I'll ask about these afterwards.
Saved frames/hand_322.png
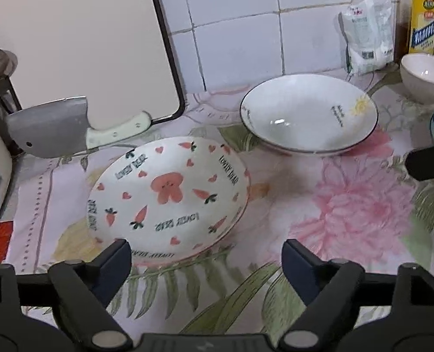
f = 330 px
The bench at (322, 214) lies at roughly 0.357 m from the camera.
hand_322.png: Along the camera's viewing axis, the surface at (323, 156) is 0.393 m out.
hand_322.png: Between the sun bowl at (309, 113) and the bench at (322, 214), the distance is 0.195 m.
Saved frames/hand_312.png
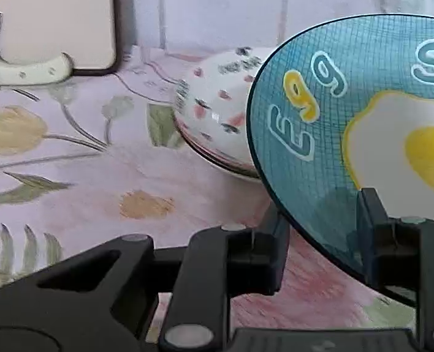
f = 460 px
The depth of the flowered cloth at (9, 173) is 0.410 m.
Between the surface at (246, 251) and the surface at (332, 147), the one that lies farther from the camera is the surface at (332, 147).
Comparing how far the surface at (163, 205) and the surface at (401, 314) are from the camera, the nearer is the surface at (401, 314).
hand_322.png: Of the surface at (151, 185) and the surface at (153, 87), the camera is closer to the surface at (151, 185).
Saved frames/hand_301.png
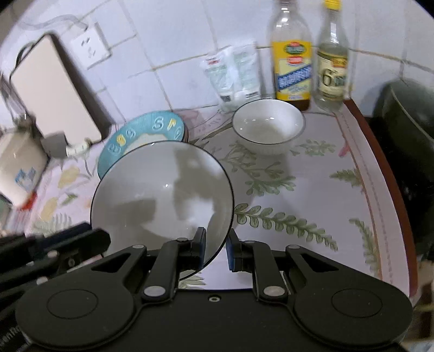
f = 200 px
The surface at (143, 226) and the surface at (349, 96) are 0.518 m apart.
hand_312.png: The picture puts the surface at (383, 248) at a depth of 0.104 m.
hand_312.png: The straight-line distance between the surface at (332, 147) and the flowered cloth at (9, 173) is 0.329 m.
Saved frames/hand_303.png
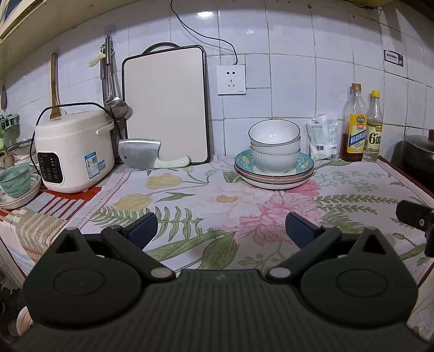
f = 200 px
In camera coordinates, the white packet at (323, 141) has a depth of 0.573 m.
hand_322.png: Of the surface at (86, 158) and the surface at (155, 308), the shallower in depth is the surface at (155, 308).
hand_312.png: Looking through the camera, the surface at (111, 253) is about 0.098 m away.
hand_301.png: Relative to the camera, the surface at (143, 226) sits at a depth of 0.170 m.
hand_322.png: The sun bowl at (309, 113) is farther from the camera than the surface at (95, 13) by 0.075 m.
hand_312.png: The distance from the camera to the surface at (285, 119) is 0.193 m.
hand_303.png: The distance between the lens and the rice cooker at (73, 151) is 0.422 m.
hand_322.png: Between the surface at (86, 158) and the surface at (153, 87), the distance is 0.156 m.
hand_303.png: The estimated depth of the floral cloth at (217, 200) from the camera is 0.426 m.
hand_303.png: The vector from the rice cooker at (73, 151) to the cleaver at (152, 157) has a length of 0.250 m.
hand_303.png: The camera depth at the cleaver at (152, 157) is 0.609 m.
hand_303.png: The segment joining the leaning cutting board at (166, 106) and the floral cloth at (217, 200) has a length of 0.339 m.
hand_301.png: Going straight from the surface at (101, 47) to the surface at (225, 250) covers 0.484 m.
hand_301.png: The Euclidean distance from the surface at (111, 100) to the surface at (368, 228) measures 0.622 m.
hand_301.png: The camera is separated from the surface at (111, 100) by 0.455 m.
